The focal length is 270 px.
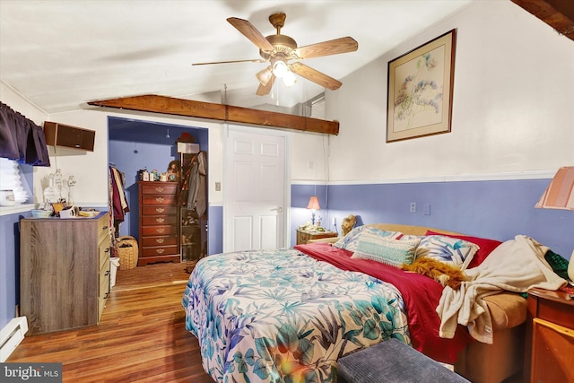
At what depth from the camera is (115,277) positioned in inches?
137

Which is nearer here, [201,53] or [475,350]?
[475,350]

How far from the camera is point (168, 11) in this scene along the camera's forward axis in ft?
5.36

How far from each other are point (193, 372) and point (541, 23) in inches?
142

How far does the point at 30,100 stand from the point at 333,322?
3120mm

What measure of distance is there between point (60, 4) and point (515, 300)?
303 centimetres

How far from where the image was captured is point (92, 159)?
313 centimetres

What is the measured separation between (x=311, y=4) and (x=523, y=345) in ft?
9.58

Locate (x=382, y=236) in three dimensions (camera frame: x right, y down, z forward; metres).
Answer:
(0.94, 0.44, 2.63)

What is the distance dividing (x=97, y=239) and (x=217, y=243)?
1.69 metres

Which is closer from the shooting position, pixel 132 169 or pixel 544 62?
pixel 544 62

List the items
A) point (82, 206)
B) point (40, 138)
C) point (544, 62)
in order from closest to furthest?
1. point (544, 62)
2. point (40, 138)
3. point (82, 206)

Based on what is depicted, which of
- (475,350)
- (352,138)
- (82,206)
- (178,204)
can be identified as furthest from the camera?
(178,204)

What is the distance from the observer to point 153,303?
2.91 metres

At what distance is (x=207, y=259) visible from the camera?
233 centimetres

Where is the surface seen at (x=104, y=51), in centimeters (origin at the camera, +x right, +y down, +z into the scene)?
(-128, -98, 187)

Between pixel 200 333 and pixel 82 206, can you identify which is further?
pixel 82 206

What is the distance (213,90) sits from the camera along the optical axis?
12.4ft

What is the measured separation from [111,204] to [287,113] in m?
3.11

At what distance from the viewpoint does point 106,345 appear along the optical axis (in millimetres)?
2123

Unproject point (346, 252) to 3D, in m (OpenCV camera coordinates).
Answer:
(0.60, 0.61, 2.68)

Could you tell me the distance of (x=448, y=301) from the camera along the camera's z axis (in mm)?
1659

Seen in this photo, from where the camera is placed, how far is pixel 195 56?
2.42m
